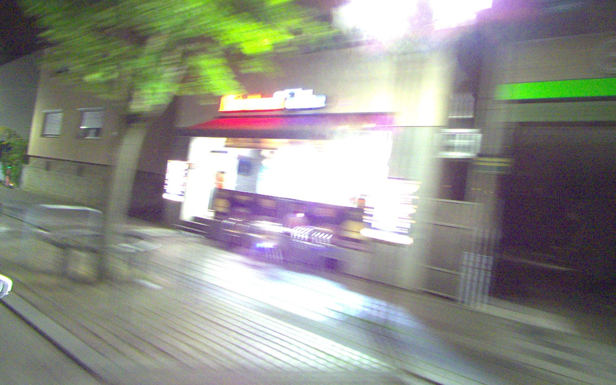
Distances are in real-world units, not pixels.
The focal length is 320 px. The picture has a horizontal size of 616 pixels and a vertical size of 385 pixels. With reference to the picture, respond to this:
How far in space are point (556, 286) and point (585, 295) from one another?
0.93 m

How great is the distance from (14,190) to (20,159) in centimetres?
262

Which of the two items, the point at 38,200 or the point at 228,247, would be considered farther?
the point at 38,200

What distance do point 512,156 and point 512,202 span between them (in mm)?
39211

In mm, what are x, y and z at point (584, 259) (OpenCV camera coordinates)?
(11433, 2329, 13170)

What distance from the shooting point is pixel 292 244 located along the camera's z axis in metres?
7.91

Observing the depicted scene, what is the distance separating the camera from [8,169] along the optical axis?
1810 centimetres

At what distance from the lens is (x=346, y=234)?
285 inches

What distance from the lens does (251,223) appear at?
28.6ft

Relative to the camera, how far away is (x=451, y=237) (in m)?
6.13

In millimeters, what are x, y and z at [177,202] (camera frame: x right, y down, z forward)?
(-4301, 35, 10325)

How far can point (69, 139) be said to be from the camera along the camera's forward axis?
14.5m

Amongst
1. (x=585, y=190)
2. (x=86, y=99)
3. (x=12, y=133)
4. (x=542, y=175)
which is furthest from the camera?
(x=12, y=133)

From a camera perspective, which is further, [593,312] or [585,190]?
[585,190]

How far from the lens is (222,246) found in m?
8.25

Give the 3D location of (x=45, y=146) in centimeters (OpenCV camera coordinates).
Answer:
(-1318, -264, 1583)

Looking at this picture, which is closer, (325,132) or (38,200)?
(325,132)

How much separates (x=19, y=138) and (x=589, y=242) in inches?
1138

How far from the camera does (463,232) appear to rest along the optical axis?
6055mm

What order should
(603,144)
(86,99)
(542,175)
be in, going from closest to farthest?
1. (603,144)
2. (542,175)
3. (86,99)

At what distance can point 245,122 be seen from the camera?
26.8 feet

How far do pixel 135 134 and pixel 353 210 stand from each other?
4.56m

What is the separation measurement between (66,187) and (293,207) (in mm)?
12333
